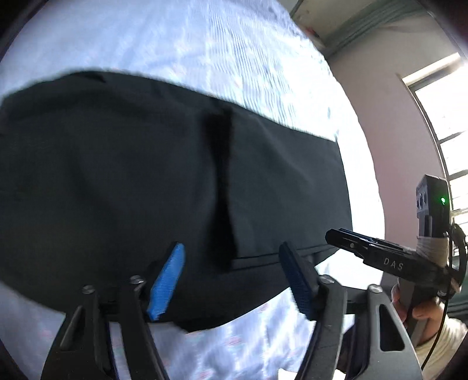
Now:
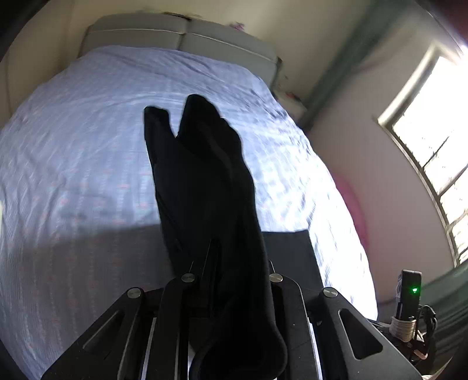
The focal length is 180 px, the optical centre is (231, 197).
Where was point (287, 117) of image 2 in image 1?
[307, 40]
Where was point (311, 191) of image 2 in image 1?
[335, 108]
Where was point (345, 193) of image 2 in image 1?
hidden
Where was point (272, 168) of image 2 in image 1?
[294, 68]
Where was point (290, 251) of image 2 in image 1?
[318, 157]
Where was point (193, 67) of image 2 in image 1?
out of view
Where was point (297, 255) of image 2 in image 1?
[326, 166]
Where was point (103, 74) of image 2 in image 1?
out of view
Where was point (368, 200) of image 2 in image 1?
[378, 150]
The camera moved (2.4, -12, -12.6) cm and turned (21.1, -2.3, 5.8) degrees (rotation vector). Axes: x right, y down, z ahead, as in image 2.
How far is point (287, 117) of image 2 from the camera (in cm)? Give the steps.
In image 1: (307, 40)
Lens distortion: too large to triangulate
Estimated depth ~ 106.6 cm
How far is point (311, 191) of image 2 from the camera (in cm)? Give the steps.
In image 1: (335, 108)
Lens distortion: too large to triangulate
Estimated depth ~ 65.8 cm
